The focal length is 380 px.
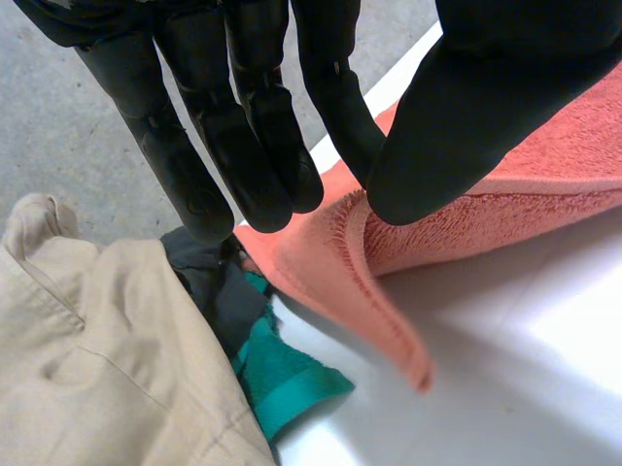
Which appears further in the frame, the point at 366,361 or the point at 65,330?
the point at 65,330

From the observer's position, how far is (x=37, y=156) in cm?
54.5

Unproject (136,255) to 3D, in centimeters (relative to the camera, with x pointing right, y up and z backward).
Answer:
(-14.0, -1.6, -30.3)

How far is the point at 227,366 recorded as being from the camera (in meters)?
0.22

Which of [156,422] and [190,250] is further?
[190,250]

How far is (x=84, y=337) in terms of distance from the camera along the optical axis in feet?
0.79

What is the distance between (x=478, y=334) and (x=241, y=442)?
130 millimetres

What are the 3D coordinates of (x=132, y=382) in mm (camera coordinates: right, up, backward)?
(-105, -86, -222)

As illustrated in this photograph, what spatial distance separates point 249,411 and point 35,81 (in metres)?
0.57

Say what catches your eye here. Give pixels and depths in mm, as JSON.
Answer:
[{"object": "teal cloth", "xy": [282, 373], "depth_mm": 223}]

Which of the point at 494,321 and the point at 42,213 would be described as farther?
the point at 42,213

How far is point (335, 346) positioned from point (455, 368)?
3.44 inches

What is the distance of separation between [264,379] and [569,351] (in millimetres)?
158

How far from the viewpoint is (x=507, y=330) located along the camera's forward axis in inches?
6.97

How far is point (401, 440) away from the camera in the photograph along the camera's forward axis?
0.17 metres

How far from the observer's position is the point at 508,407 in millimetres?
154

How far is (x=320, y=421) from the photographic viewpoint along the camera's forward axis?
0.21m

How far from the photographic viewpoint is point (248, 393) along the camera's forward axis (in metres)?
0.24
